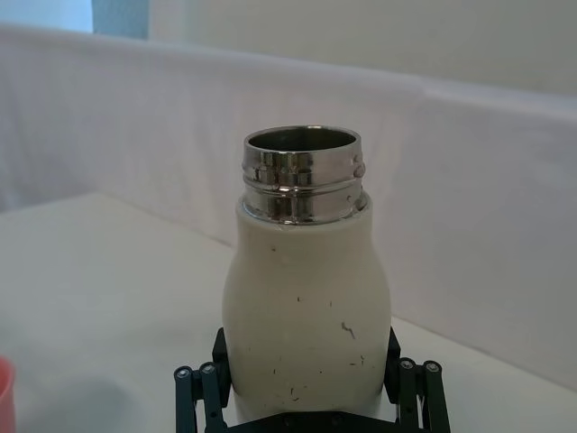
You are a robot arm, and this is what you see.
(1) Does the thermos seen at (304, 306) sit beyond the 30 centimetres mark from the camera? (yes/no)
Solution: no
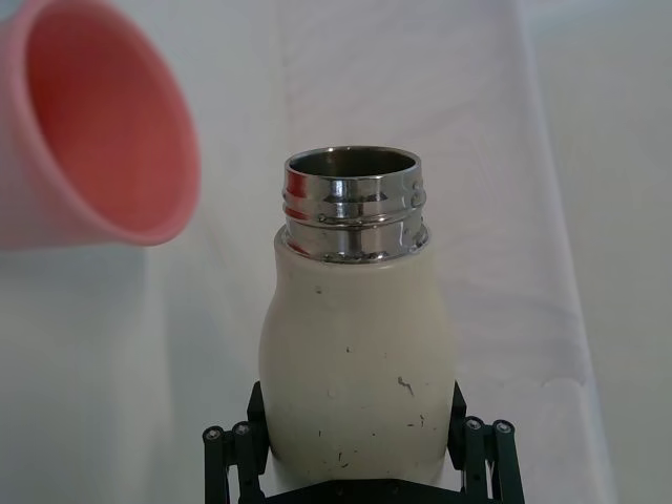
(2) Does the thermos seen at (356, 345) sit beyond the 20 centimetres mark from the camera? (yes/no)
Solution: no
